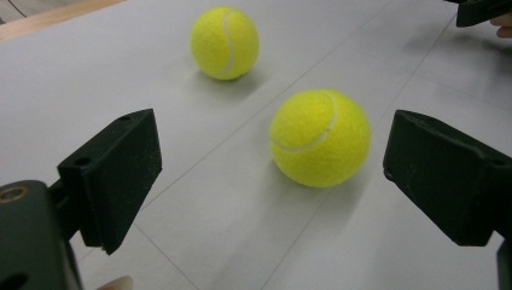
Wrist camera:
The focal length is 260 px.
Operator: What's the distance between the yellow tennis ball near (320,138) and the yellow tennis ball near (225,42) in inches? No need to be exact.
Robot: That's roughly 5 in.
